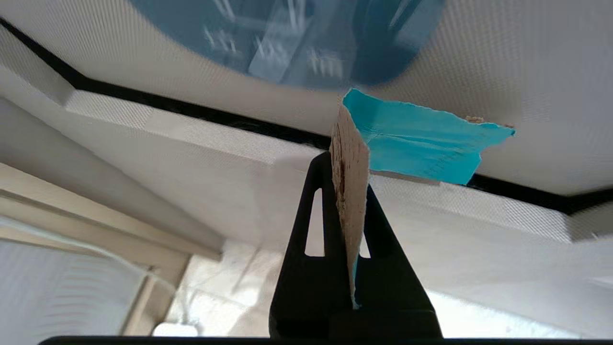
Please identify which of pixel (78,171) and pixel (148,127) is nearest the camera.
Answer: Pixel (148,127).
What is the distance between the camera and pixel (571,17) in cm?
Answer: Approx. 7.6 cm.
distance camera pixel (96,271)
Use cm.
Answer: Approx. 48.9 cm.
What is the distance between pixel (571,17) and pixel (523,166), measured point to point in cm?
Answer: Approx. 9.5 cm.
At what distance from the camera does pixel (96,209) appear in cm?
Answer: Approx. 35.4 cm.
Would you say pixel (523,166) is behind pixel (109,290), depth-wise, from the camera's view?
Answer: No.
